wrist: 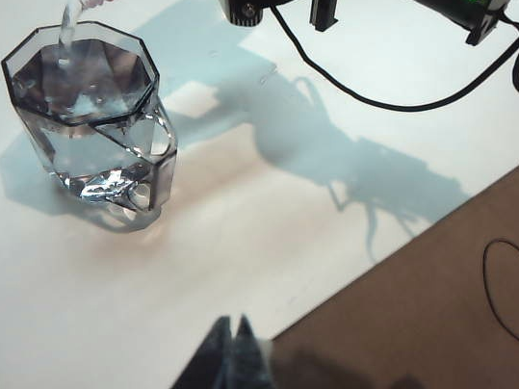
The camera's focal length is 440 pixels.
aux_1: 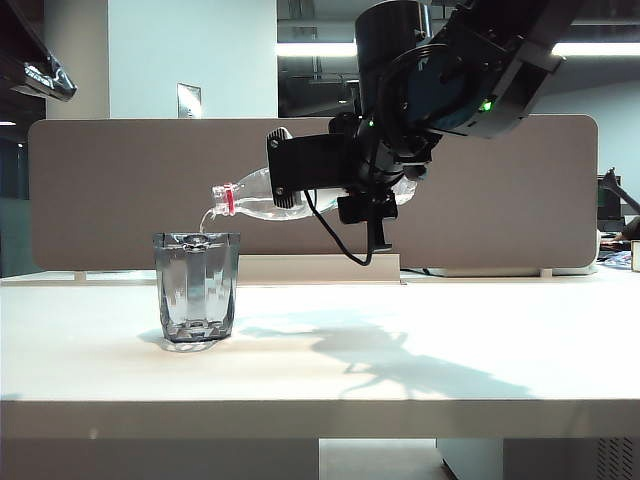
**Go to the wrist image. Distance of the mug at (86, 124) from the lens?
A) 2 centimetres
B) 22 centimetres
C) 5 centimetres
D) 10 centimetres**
B) 22 centimetres

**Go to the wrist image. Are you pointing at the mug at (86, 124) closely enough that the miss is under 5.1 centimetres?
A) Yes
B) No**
B) No

